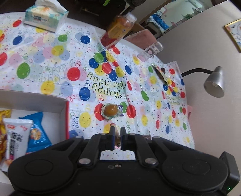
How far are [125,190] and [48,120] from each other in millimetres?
269

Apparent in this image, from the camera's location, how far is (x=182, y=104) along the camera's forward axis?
0.67 meters

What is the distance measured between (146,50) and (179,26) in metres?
0.76

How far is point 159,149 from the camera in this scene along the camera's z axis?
74 millimetres

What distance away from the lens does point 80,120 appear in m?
0.30

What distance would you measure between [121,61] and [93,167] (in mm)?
469

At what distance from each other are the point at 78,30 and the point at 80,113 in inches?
13.62

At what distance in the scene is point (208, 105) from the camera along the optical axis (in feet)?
2.12

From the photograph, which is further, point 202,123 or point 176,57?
point 176,57

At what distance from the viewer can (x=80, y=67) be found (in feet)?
1.12

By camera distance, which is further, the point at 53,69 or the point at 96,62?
the point at 96,62

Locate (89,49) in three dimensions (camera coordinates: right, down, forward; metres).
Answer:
(-0.108, -0.204, 0.385)

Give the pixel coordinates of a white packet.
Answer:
(16, 137)

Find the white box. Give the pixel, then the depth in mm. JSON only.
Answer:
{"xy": [63, 105], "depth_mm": 207}

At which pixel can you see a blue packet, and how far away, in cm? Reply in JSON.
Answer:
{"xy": [38, 132], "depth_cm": 19.2}

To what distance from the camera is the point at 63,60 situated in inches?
12.17

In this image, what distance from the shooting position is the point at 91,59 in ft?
1.24

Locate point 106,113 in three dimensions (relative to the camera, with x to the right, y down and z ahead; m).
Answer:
(-0.038, 0.034, 0.340)

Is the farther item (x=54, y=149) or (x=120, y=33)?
(x=120, y=33)

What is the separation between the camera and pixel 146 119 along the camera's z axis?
18.24 inches
